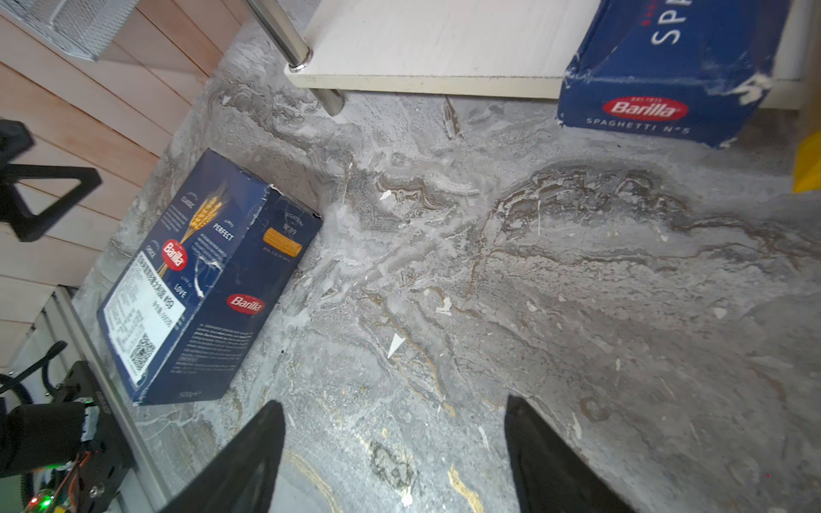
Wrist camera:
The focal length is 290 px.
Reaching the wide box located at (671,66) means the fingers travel 11.4 centimeters to the right, 9.8 centimeters up and 7.0 centimeters forward.
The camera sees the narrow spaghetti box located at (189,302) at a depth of 23.4 centimeters.
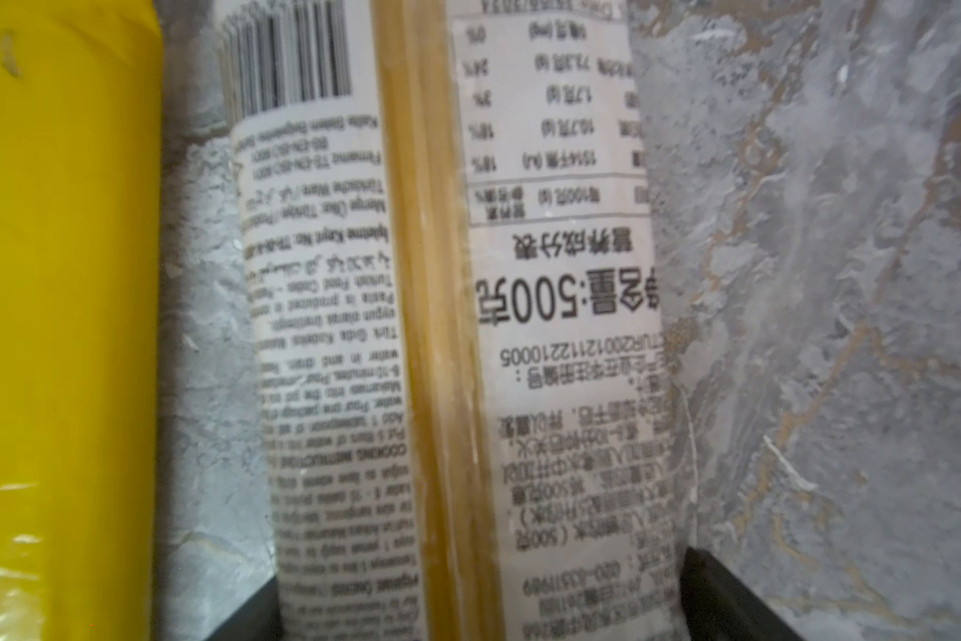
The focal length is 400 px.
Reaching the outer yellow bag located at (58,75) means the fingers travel 8.5 centimeters to the left, 9.8 centimeters up and 3.1 centimeters forward.
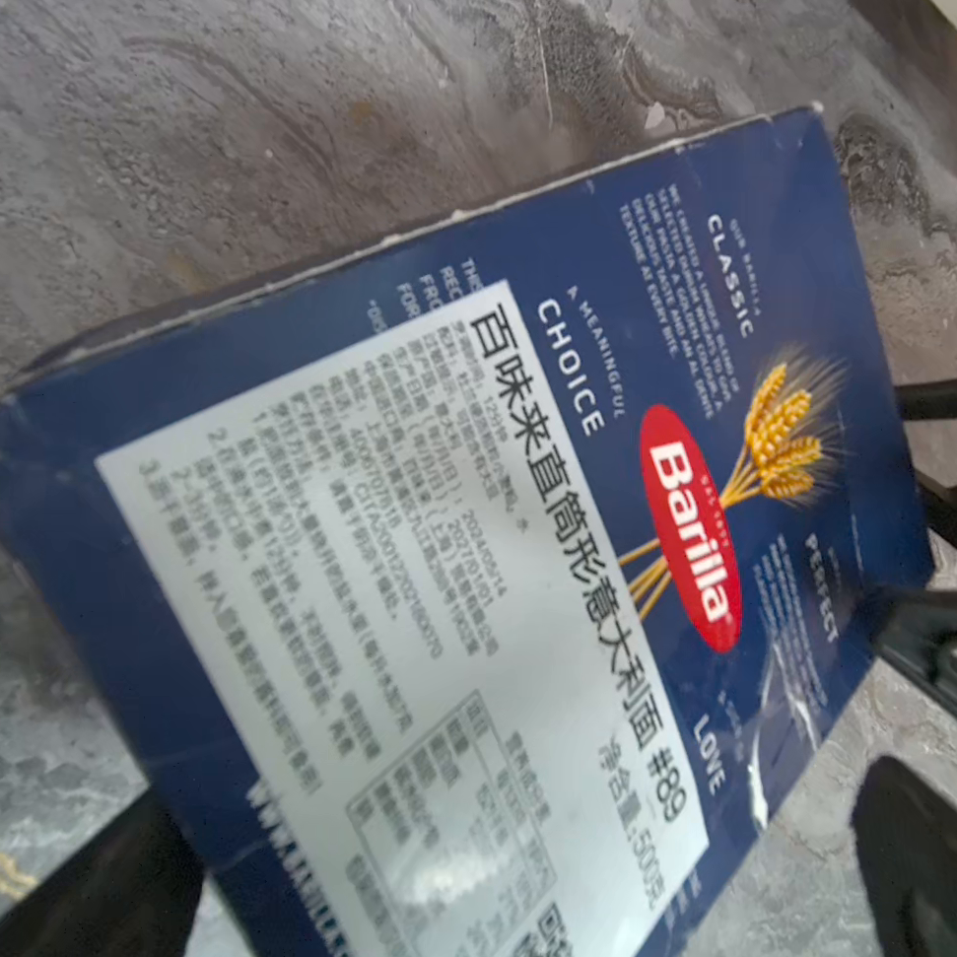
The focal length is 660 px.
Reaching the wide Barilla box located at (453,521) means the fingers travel 1.1 centimeters to the left, 2.8 centimeters up and 2.5 centimeters forward.
